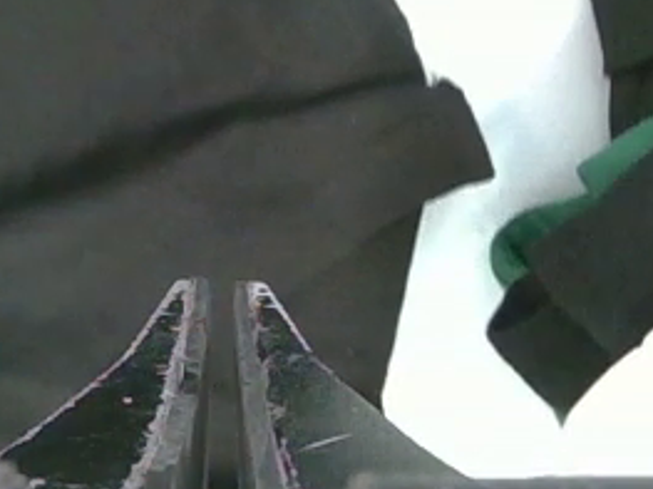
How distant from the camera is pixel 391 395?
0.306 metres

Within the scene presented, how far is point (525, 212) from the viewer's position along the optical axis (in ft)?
0.947

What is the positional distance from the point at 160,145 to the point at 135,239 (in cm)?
2.6

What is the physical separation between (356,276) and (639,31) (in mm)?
101

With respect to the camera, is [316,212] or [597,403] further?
[316,212]

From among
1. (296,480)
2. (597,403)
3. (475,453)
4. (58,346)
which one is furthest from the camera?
(475,453)

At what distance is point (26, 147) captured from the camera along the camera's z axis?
9.79 inches

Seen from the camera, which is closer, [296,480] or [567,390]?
[296,480]

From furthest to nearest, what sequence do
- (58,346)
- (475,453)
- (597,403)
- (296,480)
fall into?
(475,453) > (58,346) > (597,403) > (296,480)

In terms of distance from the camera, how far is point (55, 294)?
10.23 inches

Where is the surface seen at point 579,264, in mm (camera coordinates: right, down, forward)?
(56, 4, 225)

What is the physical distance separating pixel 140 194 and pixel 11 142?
3.7 cm

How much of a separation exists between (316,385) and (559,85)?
0.682 ft

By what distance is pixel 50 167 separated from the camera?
0.251 metres

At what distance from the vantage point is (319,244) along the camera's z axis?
26.8 centimetres

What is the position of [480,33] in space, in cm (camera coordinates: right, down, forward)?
(4.3, -6.0, 27.8)

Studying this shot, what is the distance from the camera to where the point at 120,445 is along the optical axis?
83 millimetres

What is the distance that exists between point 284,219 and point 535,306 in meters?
0.069

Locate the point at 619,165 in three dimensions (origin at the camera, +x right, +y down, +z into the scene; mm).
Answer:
(71, -20, 245)

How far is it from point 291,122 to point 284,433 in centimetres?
17.6

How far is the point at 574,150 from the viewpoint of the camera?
0.292 m

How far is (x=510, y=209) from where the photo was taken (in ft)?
0.966
